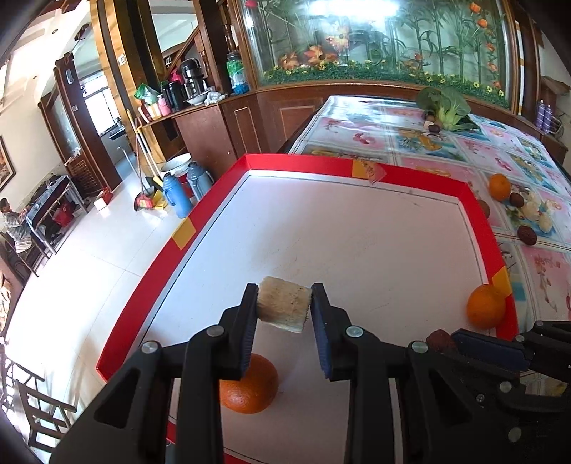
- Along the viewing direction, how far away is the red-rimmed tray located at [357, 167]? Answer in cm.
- About 20.2 cm
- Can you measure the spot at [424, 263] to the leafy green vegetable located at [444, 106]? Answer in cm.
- About 38.6 cm
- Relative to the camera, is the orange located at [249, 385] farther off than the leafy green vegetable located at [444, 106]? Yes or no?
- No
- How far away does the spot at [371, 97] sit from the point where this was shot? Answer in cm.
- About 50.1 cm
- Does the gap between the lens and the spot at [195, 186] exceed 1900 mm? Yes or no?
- No
